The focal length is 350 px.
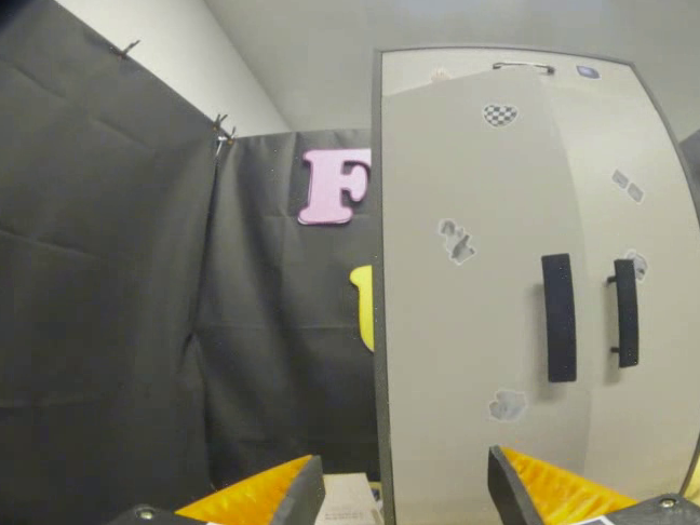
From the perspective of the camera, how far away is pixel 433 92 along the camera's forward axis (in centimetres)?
50.1

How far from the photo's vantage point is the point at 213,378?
102.0 cm

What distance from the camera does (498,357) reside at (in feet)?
1.221

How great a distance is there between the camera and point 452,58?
562 millimetres

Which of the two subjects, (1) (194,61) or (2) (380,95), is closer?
(2) (380,95)

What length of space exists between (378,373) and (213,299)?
0.825 metres

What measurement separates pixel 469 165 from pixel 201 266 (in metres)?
1.000

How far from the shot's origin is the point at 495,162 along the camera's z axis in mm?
423

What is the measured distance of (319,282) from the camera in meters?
1.113

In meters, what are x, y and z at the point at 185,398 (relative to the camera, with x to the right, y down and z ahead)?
(-0.533, 0.465, 0.923)

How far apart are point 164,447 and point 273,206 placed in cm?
98.6

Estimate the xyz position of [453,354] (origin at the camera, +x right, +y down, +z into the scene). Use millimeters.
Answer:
(127, 131, 403)

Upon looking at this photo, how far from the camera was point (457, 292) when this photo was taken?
41.7 cm

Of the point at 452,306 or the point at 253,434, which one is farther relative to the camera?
the point at 253,434

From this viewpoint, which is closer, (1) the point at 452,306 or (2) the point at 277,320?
(1) the point at 452,306

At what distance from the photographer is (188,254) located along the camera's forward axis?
109.7 cm

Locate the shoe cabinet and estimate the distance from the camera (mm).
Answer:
[458,451], 370 mm

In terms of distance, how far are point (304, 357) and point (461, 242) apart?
0.765 metres
